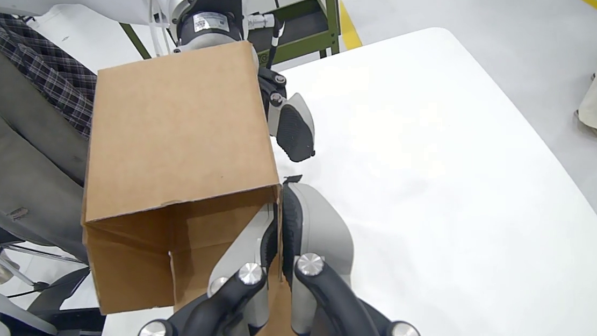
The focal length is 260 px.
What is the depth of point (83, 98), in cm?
59.1
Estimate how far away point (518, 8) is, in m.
1.282
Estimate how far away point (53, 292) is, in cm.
70.1
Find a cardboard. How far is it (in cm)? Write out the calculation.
Pixel: (181, 168)
Edges: (84, 199), (274, 161)
Apparent size = √((274 - 84)² + (199 - 161)²) = 194 px
True size ≈ 8.3 cm
Distance from the camera = focal length · true size / apparent size = 260 · 8.3 / 194 = 11.1 cm
